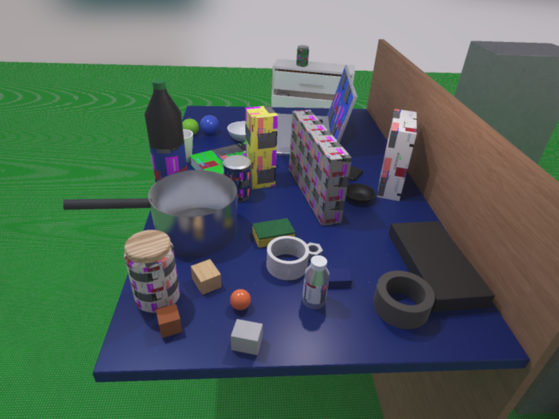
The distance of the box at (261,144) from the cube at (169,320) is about 542 millimetres.
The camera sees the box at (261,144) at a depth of 1068 millimetres.
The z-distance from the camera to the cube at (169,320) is 704 millimetres.
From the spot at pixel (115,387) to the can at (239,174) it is 1096 millimetres.
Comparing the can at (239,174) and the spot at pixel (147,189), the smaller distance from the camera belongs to the can at (239,174).
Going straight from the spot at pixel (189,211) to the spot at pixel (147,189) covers 1837 millimetres.
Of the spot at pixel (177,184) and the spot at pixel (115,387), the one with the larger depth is the spot at pixel (115,387).
